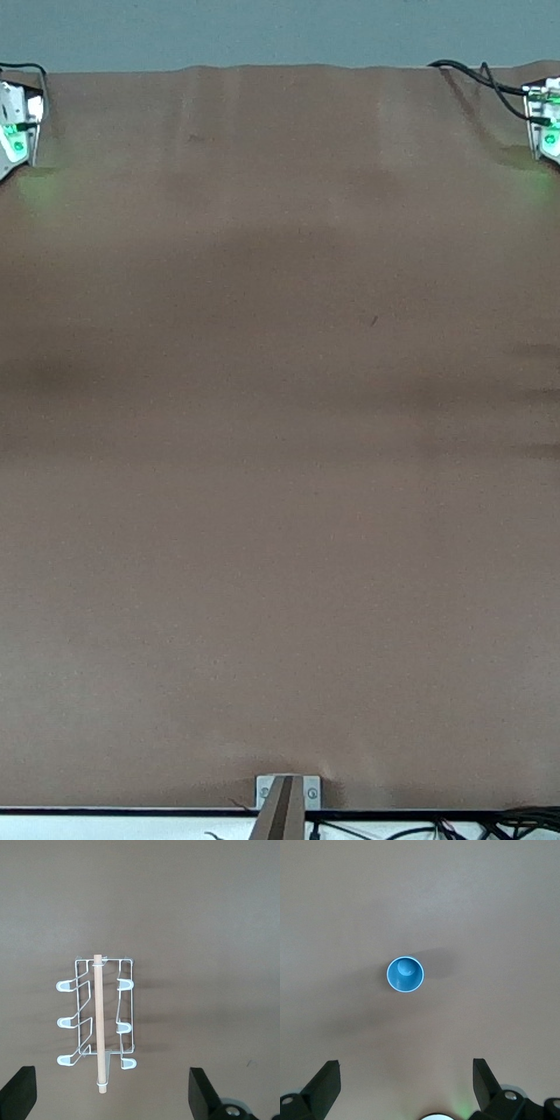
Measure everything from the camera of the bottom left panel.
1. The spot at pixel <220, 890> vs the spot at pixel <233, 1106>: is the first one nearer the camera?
No
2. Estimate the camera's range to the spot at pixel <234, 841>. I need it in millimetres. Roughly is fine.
Maybe 601 mm.
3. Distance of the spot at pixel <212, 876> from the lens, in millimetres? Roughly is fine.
Looks like 606 mm.
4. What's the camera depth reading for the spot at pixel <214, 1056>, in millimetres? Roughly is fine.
654 mm, roughly.
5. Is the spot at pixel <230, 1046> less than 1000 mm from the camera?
Yes
